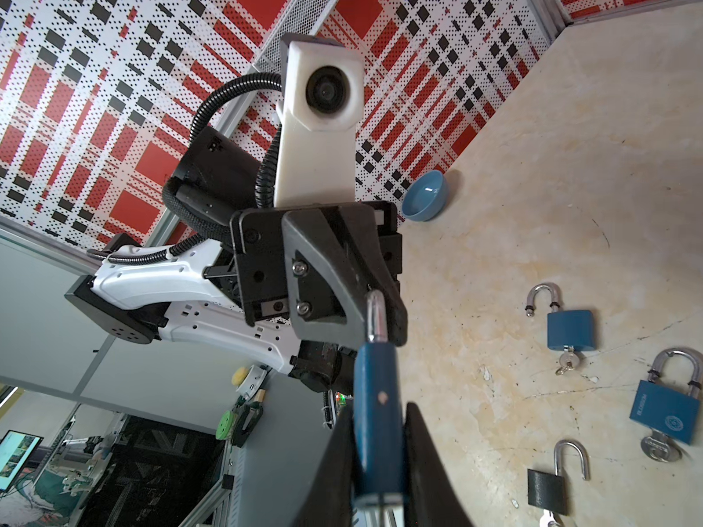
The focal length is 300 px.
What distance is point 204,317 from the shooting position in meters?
0.445

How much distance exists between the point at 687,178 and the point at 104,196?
0.941 meters

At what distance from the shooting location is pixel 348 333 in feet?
0.404

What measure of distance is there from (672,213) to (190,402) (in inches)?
46.21

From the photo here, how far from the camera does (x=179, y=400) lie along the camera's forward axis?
0.956 m

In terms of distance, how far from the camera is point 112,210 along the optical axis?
66.1 cm

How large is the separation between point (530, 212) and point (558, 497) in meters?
0.339

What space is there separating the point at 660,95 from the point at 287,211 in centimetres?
51.9

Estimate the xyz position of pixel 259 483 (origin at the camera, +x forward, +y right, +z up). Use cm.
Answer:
(66.8, -19.5, -44.8)

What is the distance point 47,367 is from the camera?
82.4cm

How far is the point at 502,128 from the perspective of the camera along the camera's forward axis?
585 mm

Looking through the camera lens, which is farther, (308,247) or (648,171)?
(648,171)

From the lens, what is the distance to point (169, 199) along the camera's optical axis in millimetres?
224

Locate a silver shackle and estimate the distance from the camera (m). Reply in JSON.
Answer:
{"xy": [375, 314], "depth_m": 0.100}

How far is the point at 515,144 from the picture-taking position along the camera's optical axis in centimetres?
53.3

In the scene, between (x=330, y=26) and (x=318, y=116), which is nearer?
(x=318, y=116)

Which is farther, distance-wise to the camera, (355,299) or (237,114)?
(237,114)

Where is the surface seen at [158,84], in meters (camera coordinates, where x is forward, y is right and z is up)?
(0.572, -0.355, 0.312)
